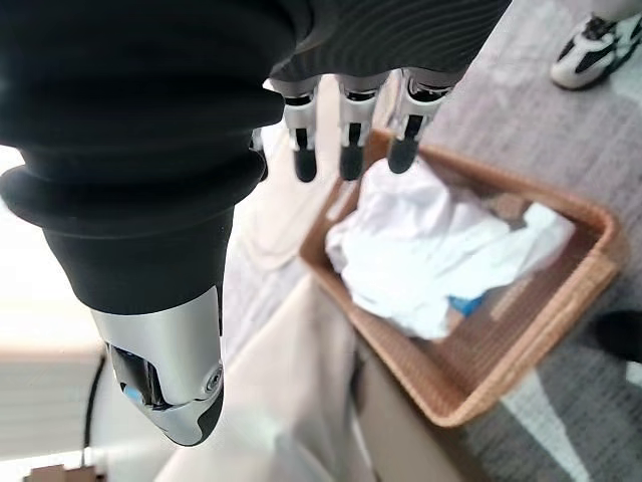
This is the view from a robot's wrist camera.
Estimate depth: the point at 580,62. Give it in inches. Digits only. 19.9
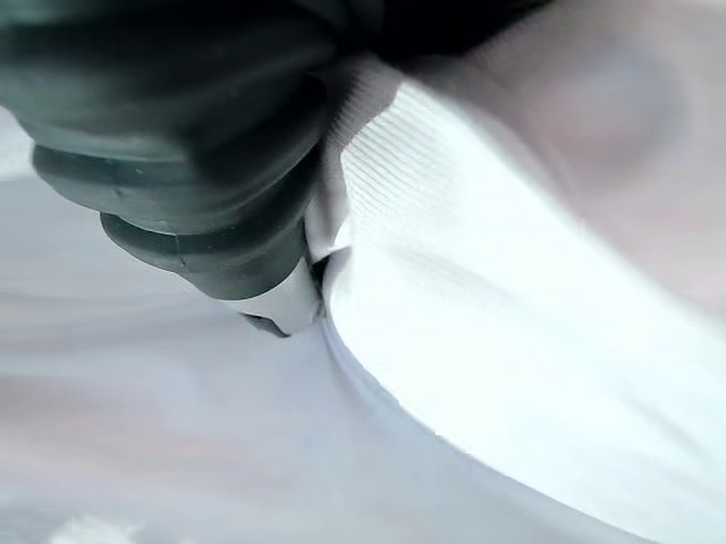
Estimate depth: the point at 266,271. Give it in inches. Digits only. 2.7
